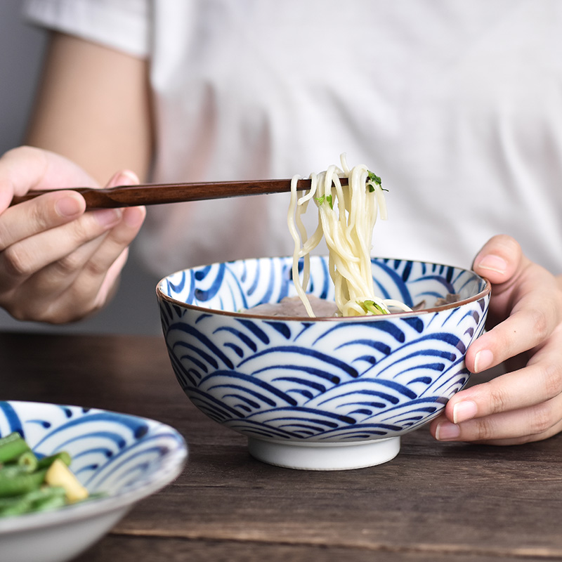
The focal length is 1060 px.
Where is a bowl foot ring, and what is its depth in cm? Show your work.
Pixel: (324, 454)
Edge pixels: (249, 452), (397, 454)
Apparent size = √((397 - 249)² + (454 - 452)²) = 148 px
True size ≈ 6.6 cm
Distance = focal length · true size / apparent size = 1060 · 6.6 / 148 = 47.3 cm
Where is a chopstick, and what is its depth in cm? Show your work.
Pixel: (173, 192)
Edge pixels: (13, 200), (345, 183)
Apparent size = √((345 - 13)² + (200 - 183)²) = 332 px
True size ≈ 16.4 cm
Distance = focal length · true size / apparent size = 1060 · 16.4 / 332 = 52.4 cm
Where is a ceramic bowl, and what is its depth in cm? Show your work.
Pixel: (319, 357)
Edge pixels: (171, 355), (463, 360)
Apparent size = √((463 - 171)² + (360 - 355)²) = 292 px
True size ≈ 12.6 cm
Distance = focal length · true size / apparent size = 1060 · 12.6 / 292 = 45.7 cm
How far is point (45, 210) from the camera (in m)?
0.55
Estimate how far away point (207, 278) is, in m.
0.55
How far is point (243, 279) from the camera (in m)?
0.56
